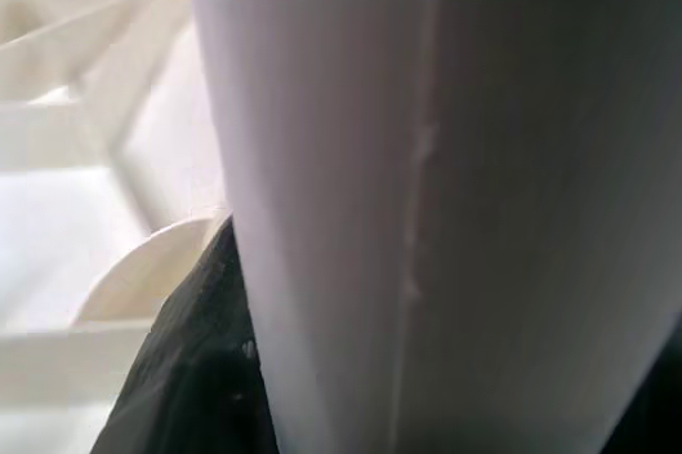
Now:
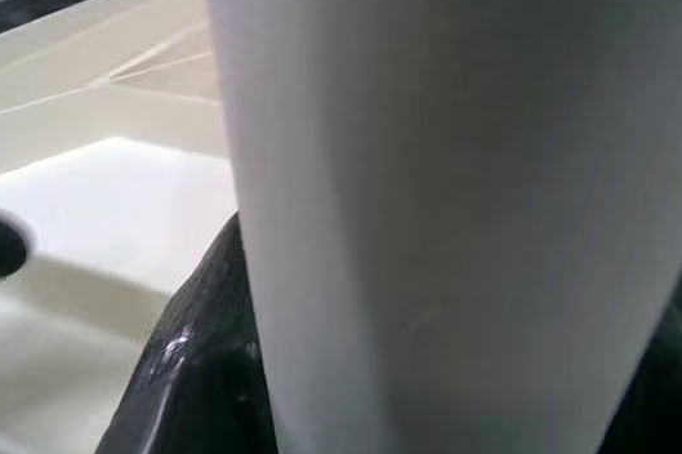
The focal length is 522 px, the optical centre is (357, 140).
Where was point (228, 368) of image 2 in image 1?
on the gripper
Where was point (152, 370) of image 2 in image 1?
on the gripper
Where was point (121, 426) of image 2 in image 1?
on the gripper
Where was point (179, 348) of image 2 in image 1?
on the gripper
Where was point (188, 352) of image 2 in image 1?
on the gripper
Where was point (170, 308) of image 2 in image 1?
on the gripper
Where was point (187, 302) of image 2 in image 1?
on the gripper
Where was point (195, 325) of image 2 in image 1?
on the gripper
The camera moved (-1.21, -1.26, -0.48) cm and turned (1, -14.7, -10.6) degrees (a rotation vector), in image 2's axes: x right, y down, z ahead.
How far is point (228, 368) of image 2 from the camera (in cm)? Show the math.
Same point in image 1: it moves with the camera, so can't triangulate
Depth: about 5.9 cm
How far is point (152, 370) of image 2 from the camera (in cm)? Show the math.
Same point in image 1: it moves with the camera, so can't triangulate
Depth: about 5.8 cm
